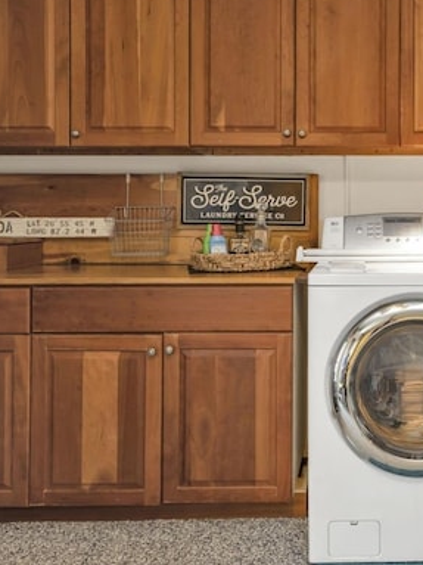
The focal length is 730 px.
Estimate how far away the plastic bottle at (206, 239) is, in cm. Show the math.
Edge pixels: (208, 223), (205, 254)
True span ≈ 12.5 cm
Apparent span = sqrt((208 - 205)^2 + (254 - 223)^2) = 31 px
Depth = focal length * true span / apparent span = 730 * 12.5 / 31 = 294.4 cm
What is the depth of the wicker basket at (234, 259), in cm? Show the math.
Edge pixels: (189, 270), (294, 251)
True span ≈ 40.1 cm
Apparent span = sqrt((294 - 189)^2 + (270 - 251)^2) = 107 px
Depth = focal length * true span / apparent span = 730 * 40.1 / 107 = 273.6 cm
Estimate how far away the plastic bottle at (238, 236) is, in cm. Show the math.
Edge pixels: (240, 215), (239, 253)
True span ≈ 16.0 cm
Apparent span = sqrt((240 - 239)^2 + (253 - 215)^2) = 38 px
Depth = focal length * true span / apparent span = 730 * 16.0 / 38 = 307.4 cm
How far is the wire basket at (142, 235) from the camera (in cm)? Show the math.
Edge pixels: (112, 232), (172, 232)
True span ≈ 25.7 cm
Apparent span = 172 - 112 = 60 px
Depth = focal length * true span / apparent span = 730 * 25.7 / 60 = 312.7 cm
